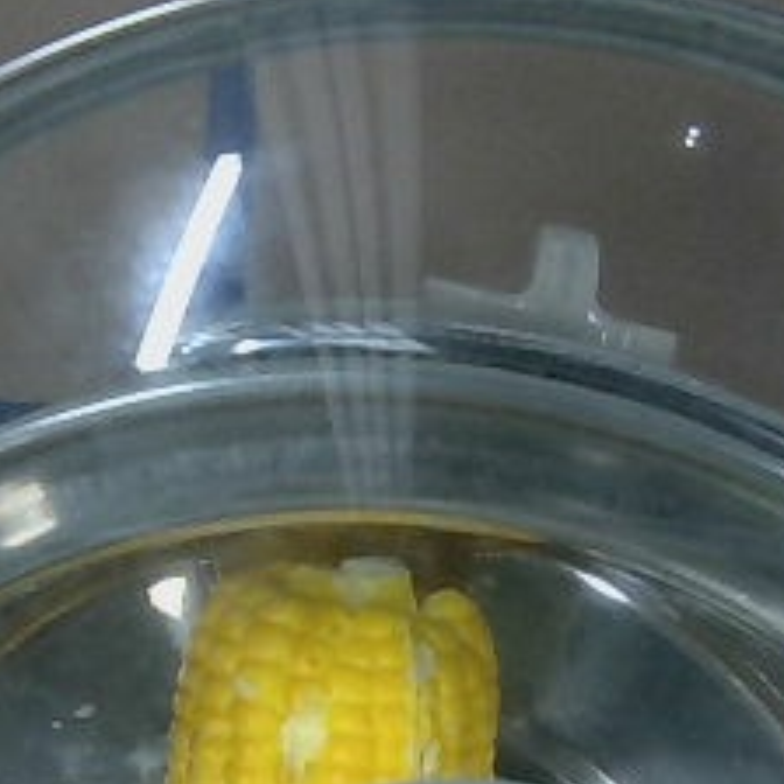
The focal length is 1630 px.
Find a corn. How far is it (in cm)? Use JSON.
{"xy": [327, 684], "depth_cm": 23.9}
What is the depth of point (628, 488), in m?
0.20
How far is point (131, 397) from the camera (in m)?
0.20
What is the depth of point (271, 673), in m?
0.24
